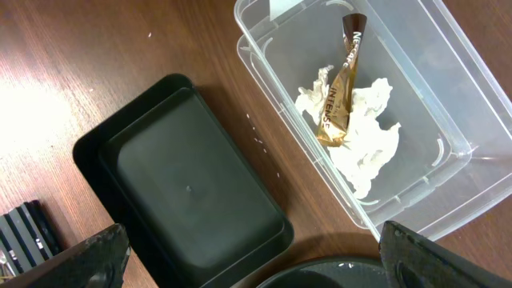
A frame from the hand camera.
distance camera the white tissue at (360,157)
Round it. The depth of the white tissue at (360,157) is 0.34 metres.
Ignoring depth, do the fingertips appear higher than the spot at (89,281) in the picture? Yes.
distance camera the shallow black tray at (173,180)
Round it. The depth of the shallow black tray at (173,180) is 0.37 metres.
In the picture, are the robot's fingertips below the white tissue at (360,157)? Yes.
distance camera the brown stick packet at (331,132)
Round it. The depth of the brown stick packet at (331,132) is 0.33 metres.
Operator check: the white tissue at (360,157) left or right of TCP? Relative to the gripper, the white tissue at (360,157) is on the right.
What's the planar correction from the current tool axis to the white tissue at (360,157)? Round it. In gripper coordinates, pointing the fingers straight at the white tissue at (360,157) calls for a shift of 0.14 metres to the right and 0.09 metres down.
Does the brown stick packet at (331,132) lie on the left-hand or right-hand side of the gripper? Compared with the jaws, the brown stick packet at (331,132) is off to the right.
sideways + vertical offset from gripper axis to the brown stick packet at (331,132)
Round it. The in-plane displacement from the gripper axis to the brown stick packet at (331,132) amounts to 0.10 metres to the right and 0.06 metres down.
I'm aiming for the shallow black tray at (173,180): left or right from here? The side of the gripper that the shallow black tray at (173,180) is on is the left.
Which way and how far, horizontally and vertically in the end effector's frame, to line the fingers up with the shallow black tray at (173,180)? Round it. Aligning the claw with the shallow black tray at (173,180) in the gripper's frame takes 0.12 metres to the left and 0.14 metres down.
